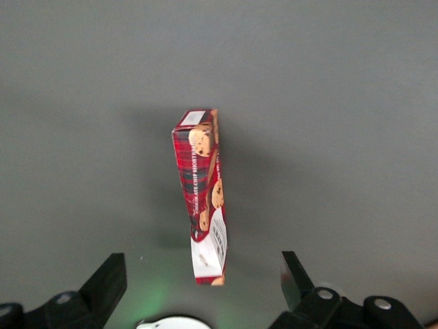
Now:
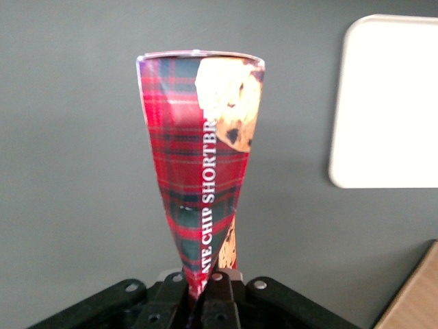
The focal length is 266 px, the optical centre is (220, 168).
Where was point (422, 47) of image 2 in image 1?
out of view
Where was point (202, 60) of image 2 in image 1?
moved
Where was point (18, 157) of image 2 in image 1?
[170, 18]
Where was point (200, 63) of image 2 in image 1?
moved
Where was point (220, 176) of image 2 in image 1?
moved
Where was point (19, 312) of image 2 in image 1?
[84, 197]
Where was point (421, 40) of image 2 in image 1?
out of view
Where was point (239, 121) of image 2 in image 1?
moved
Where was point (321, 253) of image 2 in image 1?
[411, 259]
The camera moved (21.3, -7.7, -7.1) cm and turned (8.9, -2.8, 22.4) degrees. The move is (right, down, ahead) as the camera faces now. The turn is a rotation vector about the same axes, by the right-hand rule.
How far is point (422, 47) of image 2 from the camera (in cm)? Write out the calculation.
Match in image 1: out of view, so can't triangulate
Depth ≈ 40.8 cm
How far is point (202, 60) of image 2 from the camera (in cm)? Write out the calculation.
Match in image 1: it moved, so can't triangulate
Depth ≈ 8.5 cm
